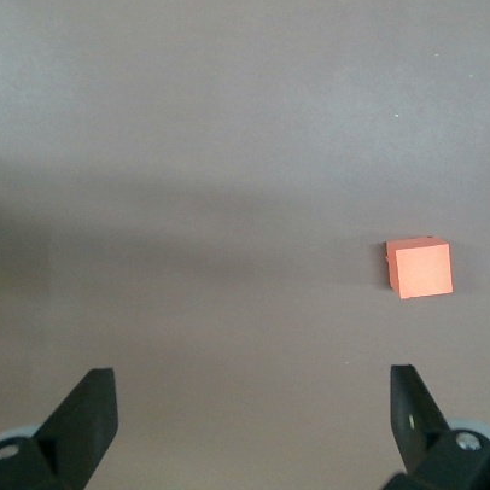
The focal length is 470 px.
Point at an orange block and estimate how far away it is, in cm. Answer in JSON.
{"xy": [420, 261], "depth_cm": 53.3}
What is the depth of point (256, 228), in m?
0.599
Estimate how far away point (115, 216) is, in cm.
60.5
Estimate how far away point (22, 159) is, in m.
0.602
